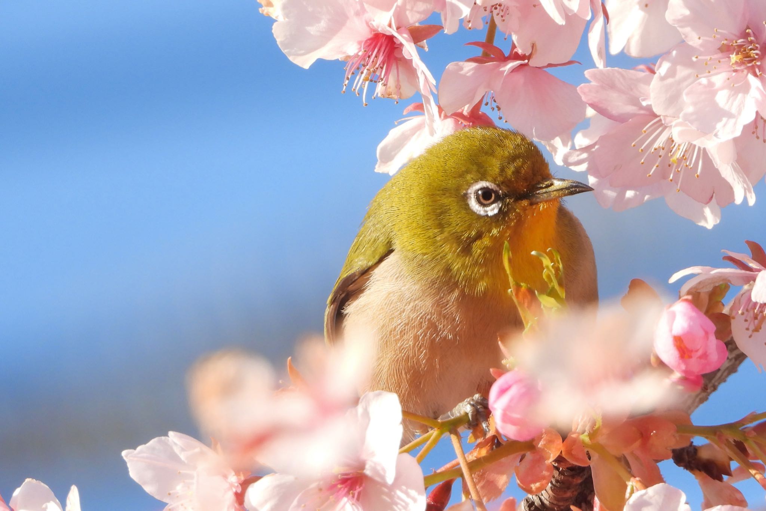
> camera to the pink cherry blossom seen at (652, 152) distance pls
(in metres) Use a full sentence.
The pink cherry blossom seen at (652, 152) has a depth from the camera of 0.160 metres.
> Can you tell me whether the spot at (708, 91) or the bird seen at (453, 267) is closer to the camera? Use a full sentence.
In the depth comparison of the spot at (708, 91) and the bird seen at (453, 267), the closer one is the spot at (708, 91).
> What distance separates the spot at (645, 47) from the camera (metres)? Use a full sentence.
In camera coordinates, the spot at (645, 47) has a depth of 0.145 metres.
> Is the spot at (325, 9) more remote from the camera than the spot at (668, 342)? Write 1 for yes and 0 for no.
1
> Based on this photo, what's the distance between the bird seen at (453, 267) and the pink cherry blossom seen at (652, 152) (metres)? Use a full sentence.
Between the bird seen at (453, 267) and the pink cherry blossom seen at (652, 152), the distance is 0.049 metres.
